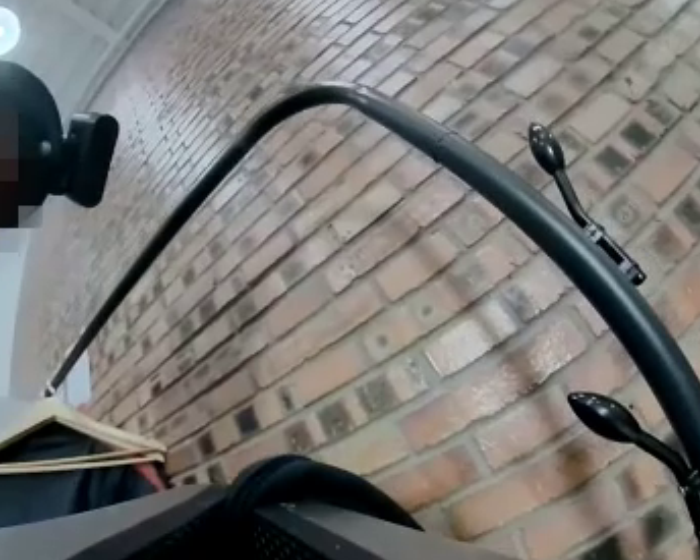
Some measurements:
the spot at pixel column 322, row 449 depth value ... 16 inches
depth reading for the spot at pixel column 167, row 198 ... 32 inches
the spot at pixel column 11, row 290 z distance from camera ... 62 inches
